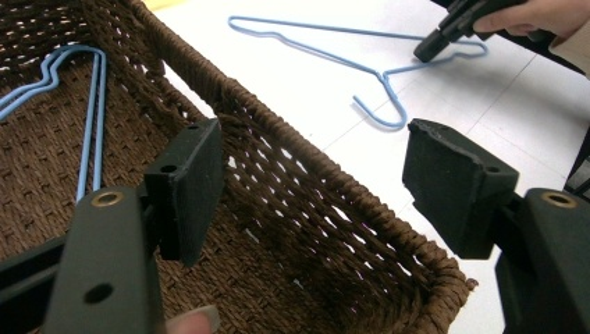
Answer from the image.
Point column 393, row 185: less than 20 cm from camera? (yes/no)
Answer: no
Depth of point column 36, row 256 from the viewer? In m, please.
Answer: That's 0.066 m.
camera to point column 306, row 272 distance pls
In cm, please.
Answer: Looks like 20.1 cm.
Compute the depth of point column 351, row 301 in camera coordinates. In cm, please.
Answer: Close to 17.5 cm.
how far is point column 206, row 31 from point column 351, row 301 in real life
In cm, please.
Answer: Close to 35.6 cm.
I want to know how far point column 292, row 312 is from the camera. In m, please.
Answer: I'd say 0.202 m.
